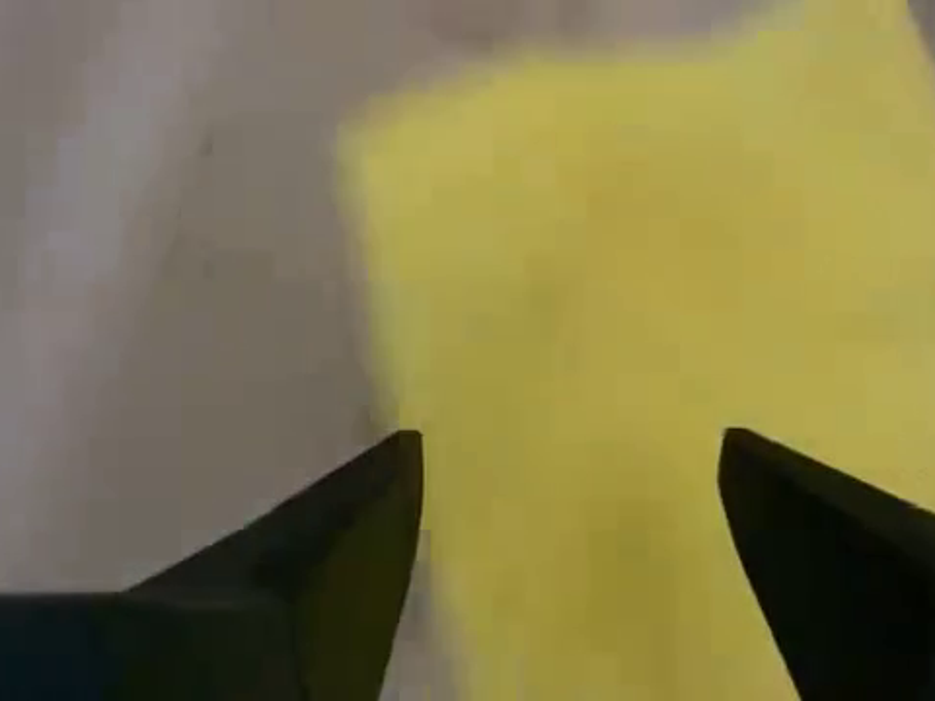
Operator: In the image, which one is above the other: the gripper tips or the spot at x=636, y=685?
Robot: The gripper tips.
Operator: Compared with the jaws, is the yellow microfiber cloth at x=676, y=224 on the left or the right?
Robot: Right.
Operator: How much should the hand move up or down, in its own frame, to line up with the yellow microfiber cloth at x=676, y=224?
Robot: 3.1 centimetres up.
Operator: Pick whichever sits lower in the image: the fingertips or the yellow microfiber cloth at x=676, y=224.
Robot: The fingertips.
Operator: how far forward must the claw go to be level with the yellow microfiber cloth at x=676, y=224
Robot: 6.3 centimetres.
